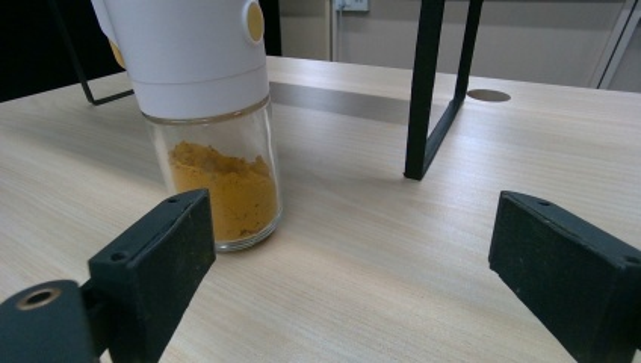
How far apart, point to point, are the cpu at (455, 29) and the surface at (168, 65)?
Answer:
I don't see the cpu anywhere in the frame.
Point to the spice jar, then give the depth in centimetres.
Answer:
(207, 129), 16.1 cm
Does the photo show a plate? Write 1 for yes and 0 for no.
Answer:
0
